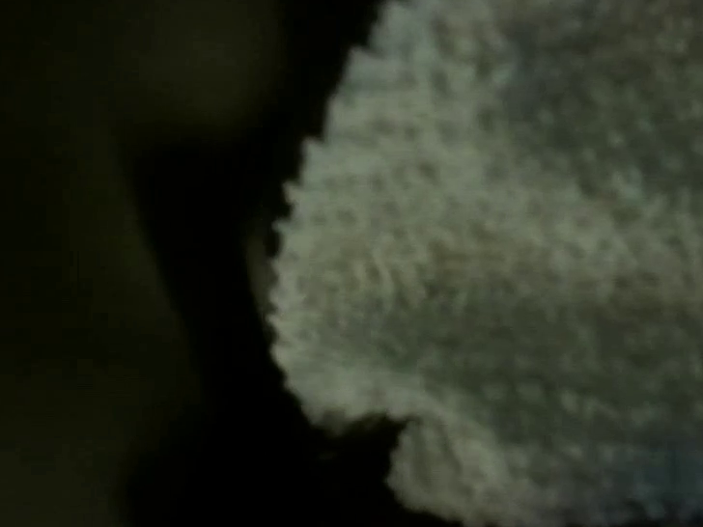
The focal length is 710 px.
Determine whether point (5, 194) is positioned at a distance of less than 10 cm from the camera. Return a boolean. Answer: True
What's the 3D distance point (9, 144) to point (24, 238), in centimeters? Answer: 1 cm.
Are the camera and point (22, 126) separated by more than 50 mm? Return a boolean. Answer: True
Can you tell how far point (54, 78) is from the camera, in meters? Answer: 0.07 m.
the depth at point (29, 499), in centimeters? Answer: 11 cm.
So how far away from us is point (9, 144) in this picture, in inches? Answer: 3 in.
